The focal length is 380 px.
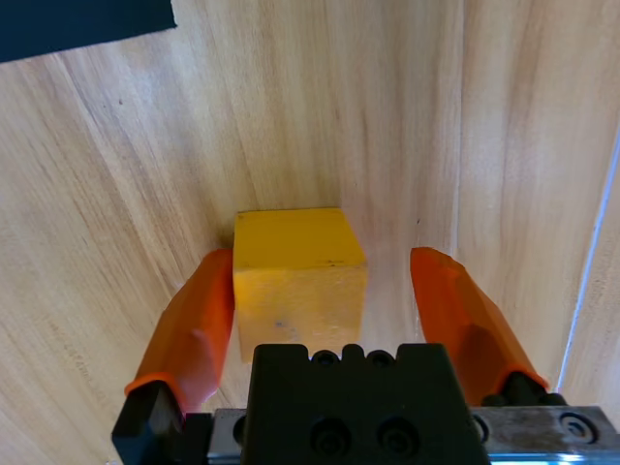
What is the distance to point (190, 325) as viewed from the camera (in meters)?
0.098

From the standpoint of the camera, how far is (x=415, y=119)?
13.4 cm

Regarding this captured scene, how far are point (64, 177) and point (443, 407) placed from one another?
0.132m

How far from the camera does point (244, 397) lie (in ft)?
0.627

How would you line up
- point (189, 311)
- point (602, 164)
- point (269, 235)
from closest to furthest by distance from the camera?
point (189, 311), point (269, 235), point (602, 164)

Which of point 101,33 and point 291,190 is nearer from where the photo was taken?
point 101,33

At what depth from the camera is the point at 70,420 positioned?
0.183 meters

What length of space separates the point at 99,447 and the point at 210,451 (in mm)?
166

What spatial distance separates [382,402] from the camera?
0.070 meters

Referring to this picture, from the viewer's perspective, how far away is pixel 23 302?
0.147 m

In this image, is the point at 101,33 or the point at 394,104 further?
the point at 394,104

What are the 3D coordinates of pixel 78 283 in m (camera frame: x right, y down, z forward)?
(-0.090, 0.017, 0.147)

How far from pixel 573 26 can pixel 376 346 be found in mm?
149

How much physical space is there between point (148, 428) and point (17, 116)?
10.4 cm

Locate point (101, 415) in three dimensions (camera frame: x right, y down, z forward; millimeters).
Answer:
(-102, 85, 184)

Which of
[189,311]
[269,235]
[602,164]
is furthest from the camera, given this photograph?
[602,164]

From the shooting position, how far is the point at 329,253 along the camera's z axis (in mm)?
116

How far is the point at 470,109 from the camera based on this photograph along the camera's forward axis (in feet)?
0.443

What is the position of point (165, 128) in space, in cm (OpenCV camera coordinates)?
(-4.7, -3.7, 12.3)

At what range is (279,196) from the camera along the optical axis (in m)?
0.141

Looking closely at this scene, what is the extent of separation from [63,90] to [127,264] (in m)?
0.064

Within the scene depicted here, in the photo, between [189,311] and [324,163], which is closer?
[189,311]

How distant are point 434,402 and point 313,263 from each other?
0.053 metres
